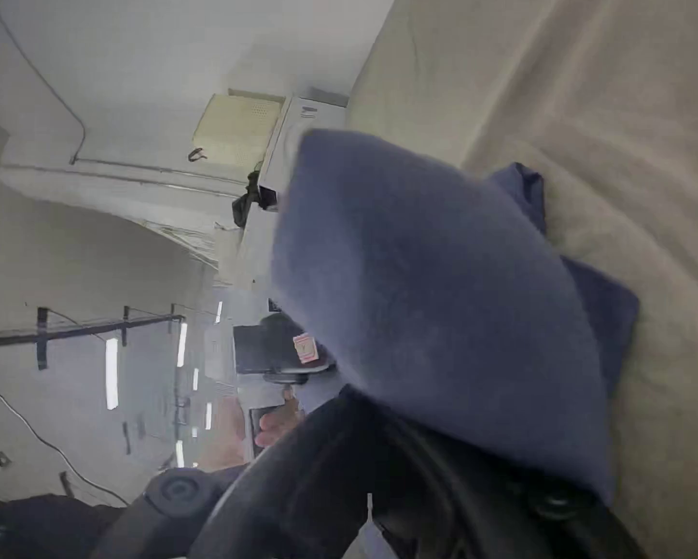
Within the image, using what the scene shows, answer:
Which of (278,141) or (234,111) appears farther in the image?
(234,111)

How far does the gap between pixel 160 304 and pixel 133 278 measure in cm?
104.1

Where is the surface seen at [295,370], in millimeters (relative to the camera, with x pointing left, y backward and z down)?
(41, -199, 69)

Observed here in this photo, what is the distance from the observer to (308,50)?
1.005m

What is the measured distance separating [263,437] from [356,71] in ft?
4.868

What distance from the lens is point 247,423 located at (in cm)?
25.4

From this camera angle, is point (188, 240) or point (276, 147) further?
point (188, 240)

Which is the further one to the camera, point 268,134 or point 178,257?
point 178,257

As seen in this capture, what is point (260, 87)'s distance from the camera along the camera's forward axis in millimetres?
1303

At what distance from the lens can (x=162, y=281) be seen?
17.924 feet

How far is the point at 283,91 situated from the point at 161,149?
134.9 cm

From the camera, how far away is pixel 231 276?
133.6 cm

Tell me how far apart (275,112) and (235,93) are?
0.353 metres

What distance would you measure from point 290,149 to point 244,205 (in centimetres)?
35.0

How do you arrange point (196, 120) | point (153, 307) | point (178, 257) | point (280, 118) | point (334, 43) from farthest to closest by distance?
point (178, 257) → point (153, 307) → point (196, 120) → point (280, 118) → point (334, 43)

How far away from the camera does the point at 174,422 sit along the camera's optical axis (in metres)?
4.933

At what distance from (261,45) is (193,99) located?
74.8 centimetres

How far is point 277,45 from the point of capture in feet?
3.228

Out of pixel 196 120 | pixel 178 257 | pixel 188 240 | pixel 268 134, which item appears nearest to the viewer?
pixel 268 134

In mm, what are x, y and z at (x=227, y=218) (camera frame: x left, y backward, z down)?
(949, -1975, -459)

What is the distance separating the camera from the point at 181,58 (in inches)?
40.11

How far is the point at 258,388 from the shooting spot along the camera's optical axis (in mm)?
248

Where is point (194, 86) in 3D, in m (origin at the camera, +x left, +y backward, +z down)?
(1.010, -1.271, -1.178)
